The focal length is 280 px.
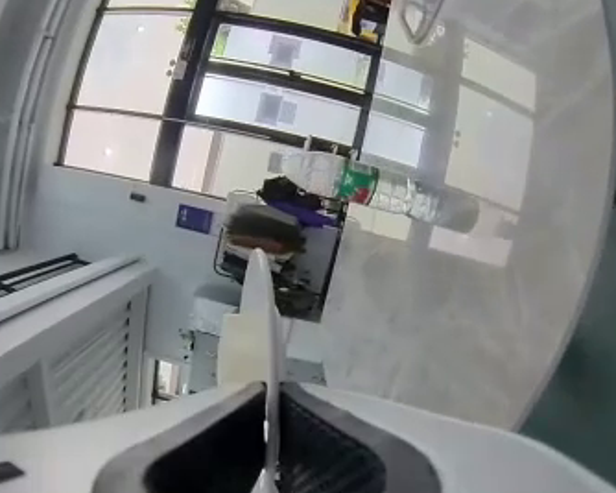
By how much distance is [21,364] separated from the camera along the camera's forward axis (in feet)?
3.879

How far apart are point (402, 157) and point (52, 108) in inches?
194.63

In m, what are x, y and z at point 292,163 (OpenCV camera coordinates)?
(-0.023, -0.128, 0.421)

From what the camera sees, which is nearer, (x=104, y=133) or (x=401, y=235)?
(x=401, y=235)

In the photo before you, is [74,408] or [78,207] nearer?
[74,408]

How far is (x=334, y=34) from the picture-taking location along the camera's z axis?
3.422 meters

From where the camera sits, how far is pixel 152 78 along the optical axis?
329.9 cm

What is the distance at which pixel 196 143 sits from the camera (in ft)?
11.556

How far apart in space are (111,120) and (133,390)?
4186mm

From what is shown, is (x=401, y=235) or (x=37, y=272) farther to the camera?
(x=37, y=272)

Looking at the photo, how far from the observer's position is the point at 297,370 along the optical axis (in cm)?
331.2

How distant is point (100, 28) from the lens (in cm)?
305.9

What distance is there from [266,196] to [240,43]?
239.2cm

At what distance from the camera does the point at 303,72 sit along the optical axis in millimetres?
3557

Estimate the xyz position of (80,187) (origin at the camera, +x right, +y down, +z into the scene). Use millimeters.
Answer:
(-3198, -858, 3144)

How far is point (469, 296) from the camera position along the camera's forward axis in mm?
274

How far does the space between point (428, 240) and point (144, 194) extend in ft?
12.320

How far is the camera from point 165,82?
333.0cm

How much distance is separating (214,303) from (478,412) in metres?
3.238

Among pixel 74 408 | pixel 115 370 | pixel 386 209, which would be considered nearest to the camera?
pixel 386 209

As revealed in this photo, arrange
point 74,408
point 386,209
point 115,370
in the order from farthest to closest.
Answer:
1. point 115,370
2. point 74,408
3. point 386,209

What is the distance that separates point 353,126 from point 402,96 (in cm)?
348.4

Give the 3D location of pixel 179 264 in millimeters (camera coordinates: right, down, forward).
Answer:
(-1691, 247, 3442)
